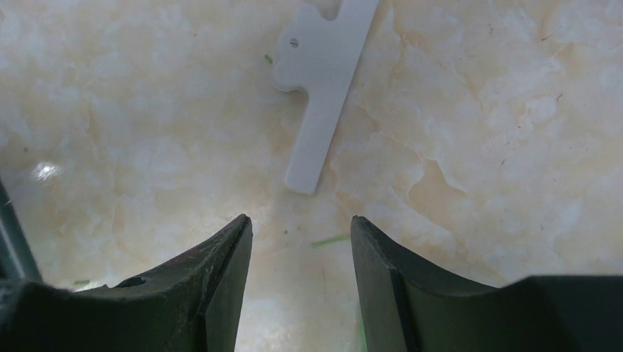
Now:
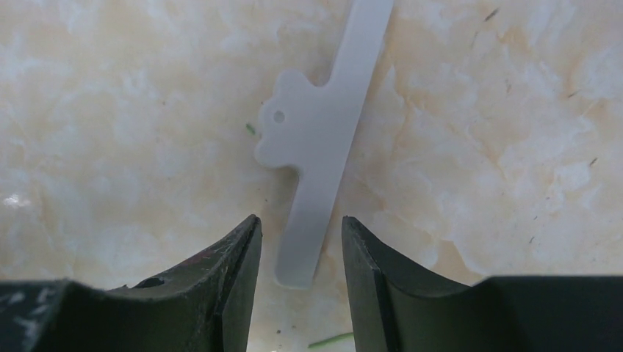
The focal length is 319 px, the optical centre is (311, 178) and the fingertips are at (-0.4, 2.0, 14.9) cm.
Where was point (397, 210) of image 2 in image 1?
[390, 132]
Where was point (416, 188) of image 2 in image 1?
[407, 114]
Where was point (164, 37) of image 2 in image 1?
out of view
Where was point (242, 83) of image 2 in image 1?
[263, 19]
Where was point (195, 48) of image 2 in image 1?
out of view
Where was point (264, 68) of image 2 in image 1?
[282, 7]
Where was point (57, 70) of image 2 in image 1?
[104, 3]
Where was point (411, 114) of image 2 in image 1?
[405, 51]
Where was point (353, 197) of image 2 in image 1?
[353, 120]
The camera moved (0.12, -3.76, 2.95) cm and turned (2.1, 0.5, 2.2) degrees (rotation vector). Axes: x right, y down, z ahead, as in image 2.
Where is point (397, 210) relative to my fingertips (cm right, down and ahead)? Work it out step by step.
Same point in image 1: (390, 132)
Lens distortion: small
Corrected for the turn = (390, 132) rotated by (-2.1, -0.5, -2.2) degrees = (385, 141)
Disparity in y = 141 − 210 = -69 px
Pixels from centre = 141 − 178 = -37 px
Depth = (focal length × move down − pixels from centre × move ahead) / disparity = (319 × (-3.76) − (-37) × 2.95) / (-69) = (-1199.44 − (-109.15)) / (-69) = -1090.29 / (-69) = 15.8 cm
Right of the camera = (x − centre x) × depth / focal length = (397 − 311) × 15.8 / 319 = 4.3 cm
Down from the camera = (y − centre y) × depth / focal length = (210 − 178) × 15.8 / 319 = 1.6 cm
From the fingertips = (right, down, depth) − fingertips = (4.3, 1.6, 15.8) − (-0.4, 2.0, 14.9) = (4.7, -0.4, 0.9) cm
Would the fingertips close on that exact spot? maybe
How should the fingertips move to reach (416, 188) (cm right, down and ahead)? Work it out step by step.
Same point in image 1: (407, 114)
Lens distortion: small
Corrected for the turn = (407, 114) rotated by (-2.1, -0.5, -2.2) degrees = (401, 123)
Disparity in y = 123 − 188 = -65 px
Pixels from centre = 123 − 178 = -55 px
Depth = (focal length × move down − pixels from centre × move ahead) / disparity = (319 × (-3.76) − (-55) × 2.95) / (-65) = (-1199.44 − (-162.25)) / (-65) = -1037.19 / (-65) = 16.0 cm
Right of the camera = (x − centre x) × depth / focal length = (416 − 311) × 16.0 / 319 = 5.3 cm
Down from the camera = (y − centre y) × depth / focal length = (188 − 178) × 16.0 / 319 = 0.5 cm
From the fingertips = (right, down, depth) − fingertips = (5.3, 0.5, 16.0) − (-0.4, 2.0, 14.9) = (5.7, -1.5, 1.1) cm
Would the fingertips close on that exact spot? no
